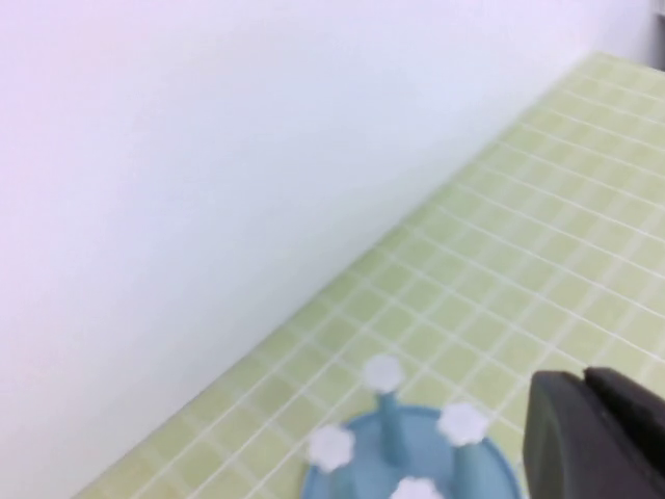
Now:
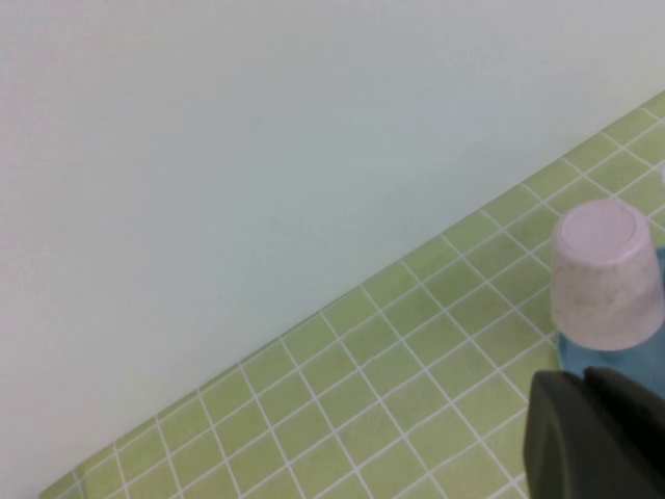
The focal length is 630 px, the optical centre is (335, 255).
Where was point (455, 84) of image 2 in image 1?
[185, 286]
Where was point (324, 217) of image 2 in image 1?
[49, 430]
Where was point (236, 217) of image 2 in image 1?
out of view
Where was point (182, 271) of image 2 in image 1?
out of view
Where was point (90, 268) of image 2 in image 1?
out of view
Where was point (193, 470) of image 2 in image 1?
out of view
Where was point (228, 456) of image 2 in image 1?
out of view
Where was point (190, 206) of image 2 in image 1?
out of view
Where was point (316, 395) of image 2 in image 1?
out of view
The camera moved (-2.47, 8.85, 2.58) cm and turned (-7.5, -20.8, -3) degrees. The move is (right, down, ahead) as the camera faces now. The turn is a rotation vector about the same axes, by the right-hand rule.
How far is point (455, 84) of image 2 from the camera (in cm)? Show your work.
Same point in image 1: (185, 286)
Lens distortion: small
Corrected for the turn = (185, 286) rotated by (7.5, 20.8, 3) degrees = (418, 201)
Parallax in y = 201 - 84 = 117 px
Pixels from centre = 201 - 255 = -54 px
Depth = (focal length × move down - pixels from centre × move ahead) / parallax = (630 × 8.85 - (-54) × 2.58) / 117 = (5575.5 - (-139.32)) / 117 = 5714.82 / 117 = 48.8 cm
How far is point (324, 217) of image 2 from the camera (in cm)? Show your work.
Same point in image 1: (49, 430)
Lens distortion: small
Corrected for the turn = (49, 430) rotated by (7.5, 20.8, 3) degrees = (293, 324)
Parallax in y = 324 - 217 = 107 px
Pixels from centre = 324 - 255 = 69 px
Depth = (focal length × move down - pixels from centre × move ahead) / parallax = (630 × 8.85 - 69 × 2.58) / 107 = (5575.5 - 178.02) / 107 = 5397.48 / 107 = 50.4 cm
